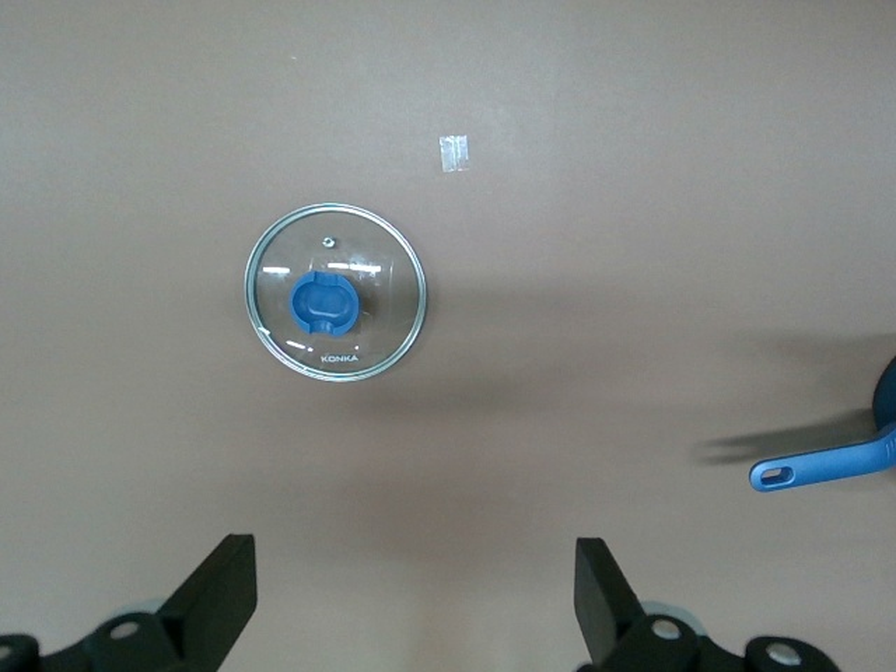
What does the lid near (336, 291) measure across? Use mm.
170 mm
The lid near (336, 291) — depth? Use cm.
46.8 cm
